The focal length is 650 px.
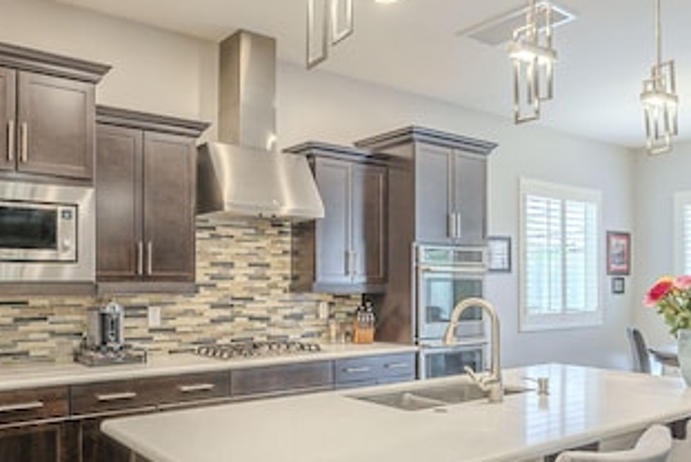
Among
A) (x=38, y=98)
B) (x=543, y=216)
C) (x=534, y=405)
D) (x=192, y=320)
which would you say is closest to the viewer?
(x=534, y=405)

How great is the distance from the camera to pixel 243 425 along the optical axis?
1.99 meters

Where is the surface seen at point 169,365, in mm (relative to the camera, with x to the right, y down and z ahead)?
(-991, 760, 3587)

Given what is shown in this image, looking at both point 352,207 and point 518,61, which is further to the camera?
point 352,207

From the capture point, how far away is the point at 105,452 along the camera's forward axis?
128 inches

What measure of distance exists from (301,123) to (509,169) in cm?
250

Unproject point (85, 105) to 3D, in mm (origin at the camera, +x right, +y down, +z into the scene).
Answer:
(-1395, -661, 3510)

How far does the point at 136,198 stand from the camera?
379 centimetres

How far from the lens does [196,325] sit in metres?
4.30

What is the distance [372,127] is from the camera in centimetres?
546

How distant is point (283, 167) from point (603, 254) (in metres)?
4.68

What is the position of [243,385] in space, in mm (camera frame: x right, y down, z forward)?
(-610, 918, 3782)

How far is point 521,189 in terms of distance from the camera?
6.62 meters

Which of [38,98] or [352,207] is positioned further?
[352,207]

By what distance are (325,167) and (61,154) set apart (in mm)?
1865

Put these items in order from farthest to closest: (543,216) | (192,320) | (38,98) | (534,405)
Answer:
(543,216)
(192,320)
(38,98)
(534,405)

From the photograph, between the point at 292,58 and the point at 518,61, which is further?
the point at 292,58

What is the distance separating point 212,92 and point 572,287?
448 cm

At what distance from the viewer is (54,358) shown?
12.1 feet

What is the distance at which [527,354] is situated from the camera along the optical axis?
6.43 meters

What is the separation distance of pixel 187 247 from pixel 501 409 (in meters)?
2.31

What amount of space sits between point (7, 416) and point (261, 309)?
1962 mm

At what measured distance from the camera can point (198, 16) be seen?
411cm
